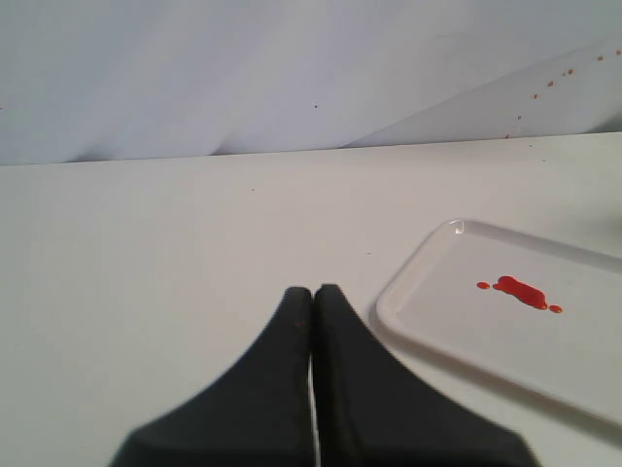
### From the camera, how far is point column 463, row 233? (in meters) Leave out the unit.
0.504

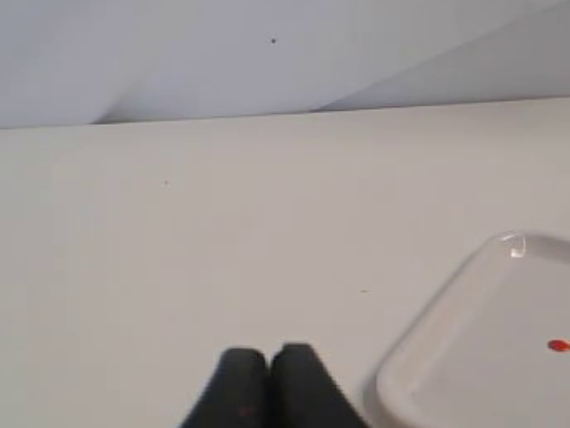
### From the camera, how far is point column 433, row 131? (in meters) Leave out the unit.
0.684

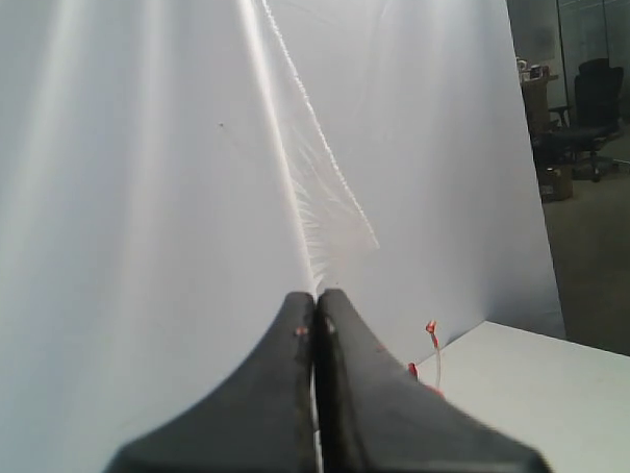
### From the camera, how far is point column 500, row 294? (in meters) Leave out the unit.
0.991

